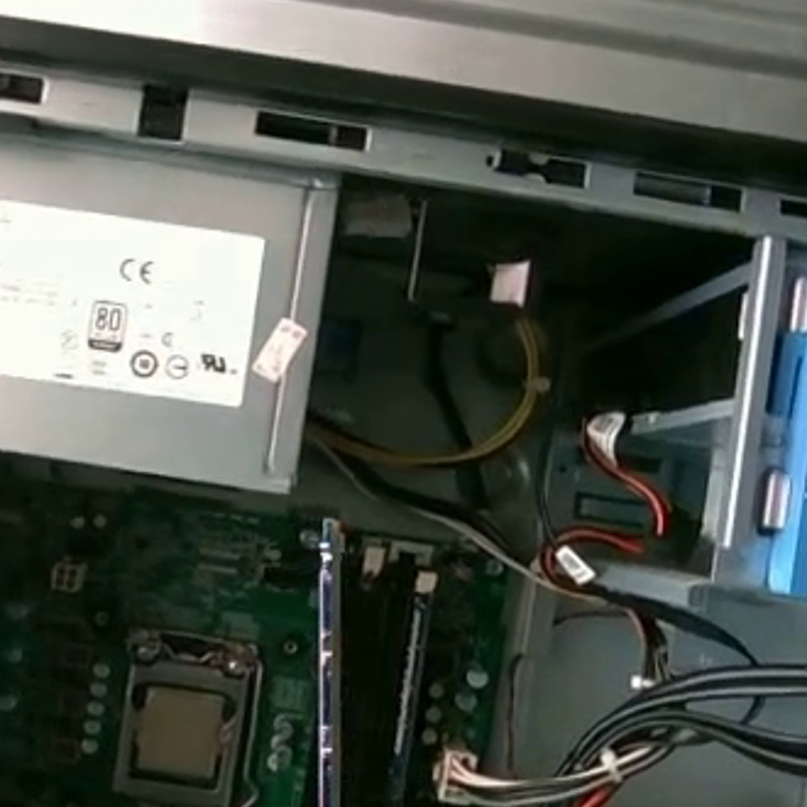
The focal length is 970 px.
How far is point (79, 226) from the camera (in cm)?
23.9
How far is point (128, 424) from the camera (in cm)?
23.9
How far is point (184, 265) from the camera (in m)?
0.240
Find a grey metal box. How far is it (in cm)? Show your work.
Pixel: (45, 292)
Opposite edges: (28, 452), (75, 138)
Span in the image = sqrt((75 - 28)^2 + (452 - 138)^2) = 317 px
Actual span ≈ 7.9 cm
Depth = focal length * actual span / span in the image = 970 * 7.9 / 317 = 24.2 cm
